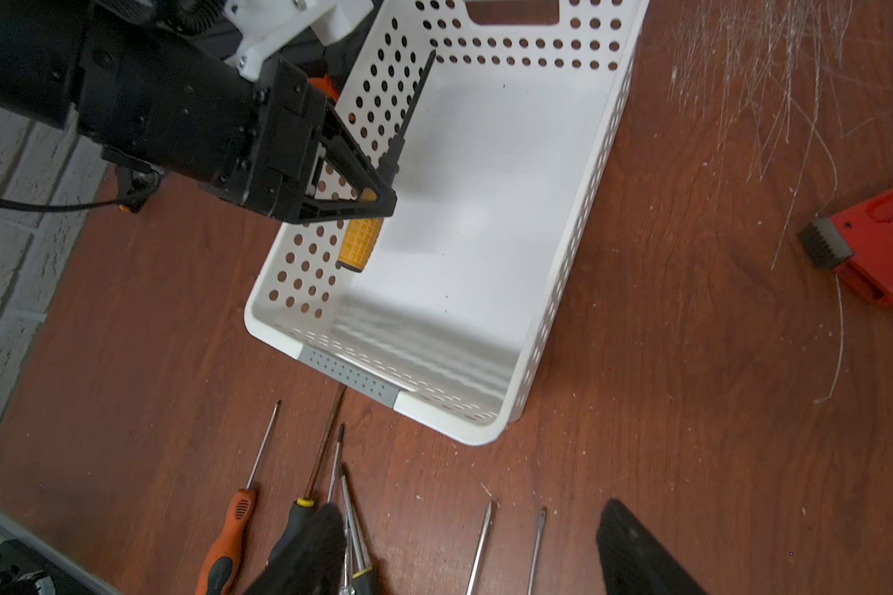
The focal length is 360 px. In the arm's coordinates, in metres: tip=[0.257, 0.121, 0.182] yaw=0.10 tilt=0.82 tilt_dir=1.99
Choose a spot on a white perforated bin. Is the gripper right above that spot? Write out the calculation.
White perforated bin: at (428, 330)
Spot straight below the gripper: (549, 467)
Gap right in the image ≈ -0.093 m
Gap up in the image ≈ 0.098 m
Image right, in the arm's axes = (cos(yaw), sin(yaw)) = (cos(0.10), sin(0.10)) = (0.995, 0.100)
Image up, in the arm's axes = (-sin(yaw), cos(yaw)) = (-0.100, 0.995)
Move = gap right · image right + gap up · image up = -0.093 · (0.995, 0.100) + 0.098 · (-0.100, 0.995) = (-0.102, 0.088) m
New position = tip + move = (0.257, 0.121) + (-0.102, 0.088) = (0.155, 0.209) m
Length of the move = √((-0.102)² + 0.088²) = 0.135 m
Lined up (within 0.02 m)? 0.135 ≥ 0.02, so no
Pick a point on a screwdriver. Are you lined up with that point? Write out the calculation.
Screwdriver: at (220, 568)
Spot straight below the gripper: (549, 467)
Gap right in the image ≈ -0.264 m
Gap up in the image ≈ -0.074 m
Image right, in the arm's axes = (cos(yaw), sin(yaw)) = (cos(0.10), sin(0.10)) = (0.995, 0.100)
Image up, in the arm's axes = (-sin(yaw), cos(yaw)) = (-0.100, 0.995)
Move = gap right · image right + gap up · image up = -0.264 · (0.995, 0.100) + (-0.074) · (-0.100, 0.995) = (-0.255, -0.100) m
New position = tip + move = (0.257, 0.121) + (-0.255, -0.100) = (0.002, 0.021) m
Length of the move = √((-0.255)² + (-0.100)²) = 0.274 m
Lined up (within 0.02 m)? 0.274 ≥ 0.02, so no
